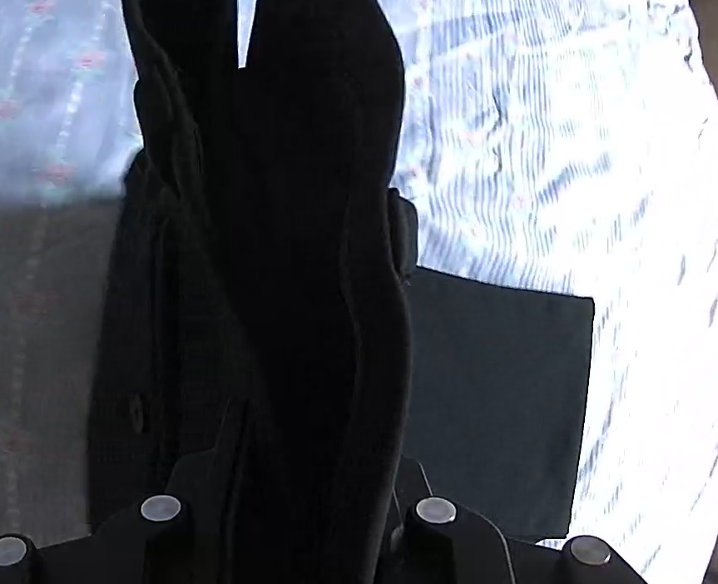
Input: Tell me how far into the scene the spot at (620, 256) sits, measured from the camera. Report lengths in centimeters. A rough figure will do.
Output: 41 centimeters
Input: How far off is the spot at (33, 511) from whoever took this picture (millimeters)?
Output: 211 millimeters
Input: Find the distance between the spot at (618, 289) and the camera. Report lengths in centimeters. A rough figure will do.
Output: 40 centimeters
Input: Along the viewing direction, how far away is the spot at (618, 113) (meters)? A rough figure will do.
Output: 0.44 meters
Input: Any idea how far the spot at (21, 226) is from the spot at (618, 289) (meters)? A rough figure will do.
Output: 0.45 meters
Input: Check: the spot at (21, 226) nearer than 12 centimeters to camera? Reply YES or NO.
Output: NO
